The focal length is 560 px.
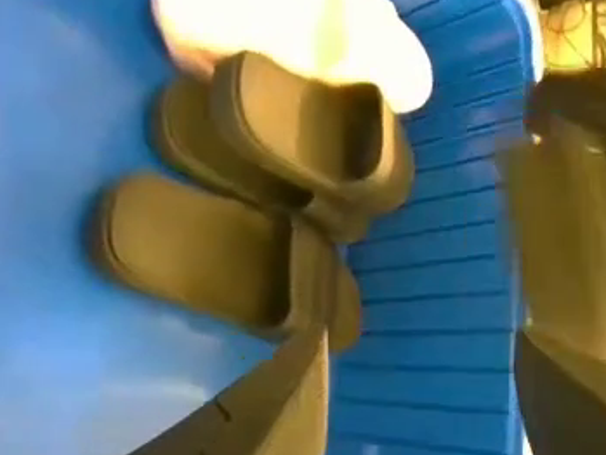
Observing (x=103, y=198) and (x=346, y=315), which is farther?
(x=346, y=315)

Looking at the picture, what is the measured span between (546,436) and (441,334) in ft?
1.358

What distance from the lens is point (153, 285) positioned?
40.8cm

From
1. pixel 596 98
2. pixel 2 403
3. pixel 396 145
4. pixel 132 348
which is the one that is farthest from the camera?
pixel 396 145

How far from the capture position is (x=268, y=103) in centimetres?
41.8

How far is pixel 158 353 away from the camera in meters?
0.441

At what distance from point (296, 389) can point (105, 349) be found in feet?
1.213

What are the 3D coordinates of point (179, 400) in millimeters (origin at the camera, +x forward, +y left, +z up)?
(446, 93, -133)

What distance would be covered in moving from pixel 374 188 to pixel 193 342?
19.2cm

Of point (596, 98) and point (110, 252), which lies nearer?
point (596, 98)

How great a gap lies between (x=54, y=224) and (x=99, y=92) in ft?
0.344

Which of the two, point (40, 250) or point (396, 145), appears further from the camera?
point (396, 145)

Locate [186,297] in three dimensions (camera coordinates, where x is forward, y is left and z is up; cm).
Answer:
(42.4, 8.3, -5.2)

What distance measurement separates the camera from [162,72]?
478mm

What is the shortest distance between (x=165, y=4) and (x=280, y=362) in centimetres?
40.4

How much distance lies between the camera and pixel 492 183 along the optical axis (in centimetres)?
50.4

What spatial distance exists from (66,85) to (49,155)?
0.053m

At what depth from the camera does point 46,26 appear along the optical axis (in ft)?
1.383

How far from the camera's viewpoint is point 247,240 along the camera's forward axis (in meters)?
0.468

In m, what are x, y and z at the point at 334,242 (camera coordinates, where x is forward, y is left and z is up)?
(0.567, -0.033, -0.015)

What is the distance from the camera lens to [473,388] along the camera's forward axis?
448 mm

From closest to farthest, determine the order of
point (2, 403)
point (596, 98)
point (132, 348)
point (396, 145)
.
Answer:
point (596, 98)
point (2, 403)
point (132, 348)
point (396, 145)

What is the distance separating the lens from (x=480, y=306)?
46.9cm
